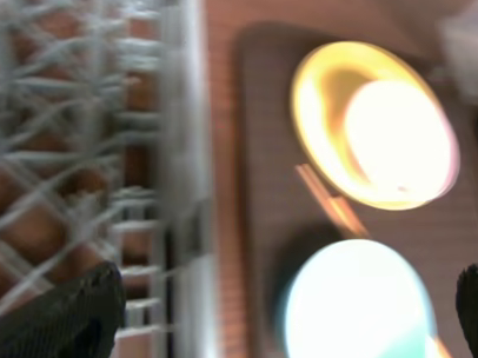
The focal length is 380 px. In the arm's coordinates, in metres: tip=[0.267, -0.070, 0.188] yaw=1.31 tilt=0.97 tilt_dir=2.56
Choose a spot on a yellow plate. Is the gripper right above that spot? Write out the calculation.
Yellow plate: pixel (345, 65)
Where the gripper would land: (192, 306)
Offset right in the image ≈ 0.152 m
Offset up in the image ≈ 0.246 m
Image right, in the arm's axes = (cos(yaw), sin(yaw)) = (cos(1.31), sin(1.31)) = (0.258, 0.966)
Image up, in the arm's axes = (-sin(yaw), cos(yaw)) = (-0.966, 0.258)
Move = offset right × image right + offset up × image up = 0.152 × (0.258, 0.966) + 0.246 × (-0.966, 0.258) = (-0.198, 0.210) m
Goal = tip + move = (0.267, -0.070) + (-0.198, 0.210) = (0.069, 0.140) m
Distance to move = √((-0.198)² + 0.210²) = 0.289 m
Lined up (within 0.02 m)? 0.289 ≥ 0.02, so no
